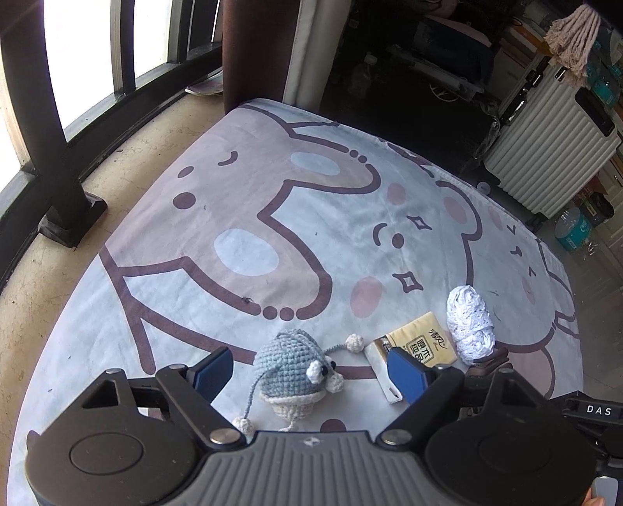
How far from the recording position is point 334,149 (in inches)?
14.92

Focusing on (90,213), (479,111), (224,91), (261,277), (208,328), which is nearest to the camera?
(208,328)

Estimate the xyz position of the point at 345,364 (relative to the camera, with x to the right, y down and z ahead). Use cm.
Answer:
(3.0, 6.9, 23.6)

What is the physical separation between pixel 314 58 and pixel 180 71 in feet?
0.700

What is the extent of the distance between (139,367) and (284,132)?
0.347 meters

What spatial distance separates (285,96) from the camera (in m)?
0.400

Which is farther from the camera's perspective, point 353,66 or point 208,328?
point 353,66

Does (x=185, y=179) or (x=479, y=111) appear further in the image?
(x=479, y=111)

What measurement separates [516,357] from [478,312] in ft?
0.397

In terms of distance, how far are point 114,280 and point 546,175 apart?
3.561ft

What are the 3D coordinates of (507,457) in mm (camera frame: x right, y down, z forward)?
(44, 39, 45)

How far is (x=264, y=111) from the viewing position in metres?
0.390

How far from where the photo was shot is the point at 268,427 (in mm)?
196

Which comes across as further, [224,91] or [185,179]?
[224,91]

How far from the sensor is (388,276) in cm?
29.2

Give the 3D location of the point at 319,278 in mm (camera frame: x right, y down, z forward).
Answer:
(8, -4, 270)

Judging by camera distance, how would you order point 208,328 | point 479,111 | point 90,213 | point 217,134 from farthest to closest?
1. point 479,111
2. point 217,134
3. point 90,213
4. point 208,328

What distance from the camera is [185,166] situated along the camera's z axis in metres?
0.309

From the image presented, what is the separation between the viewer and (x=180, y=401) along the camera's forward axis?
7.4 cm

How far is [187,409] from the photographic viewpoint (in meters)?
0.070

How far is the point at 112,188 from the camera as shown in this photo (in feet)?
1.079

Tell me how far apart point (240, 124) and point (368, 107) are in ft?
1.452

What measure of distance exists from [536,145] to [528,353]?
2.289ft
